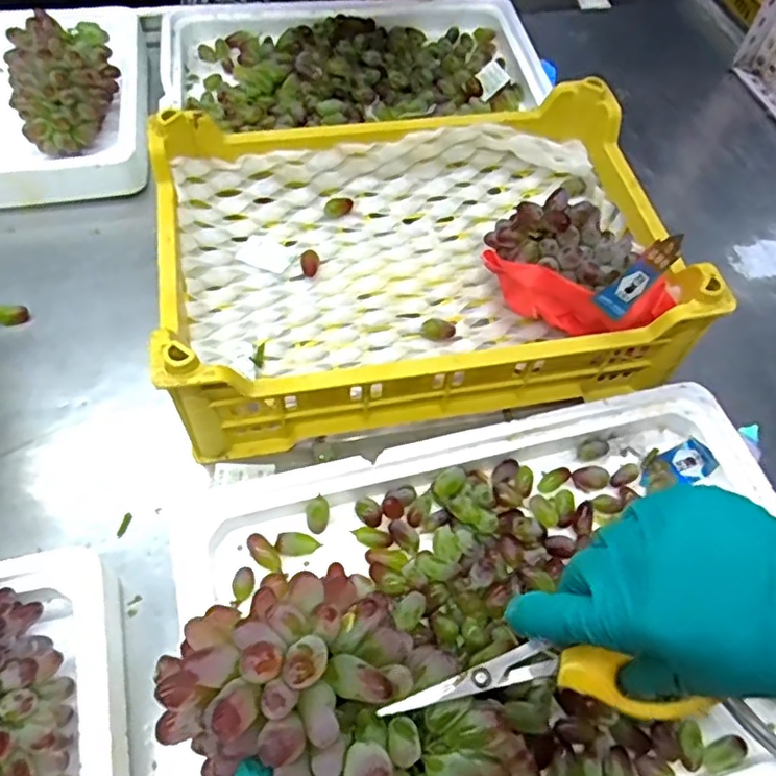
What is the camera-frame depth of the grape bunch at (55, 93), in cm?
70.8
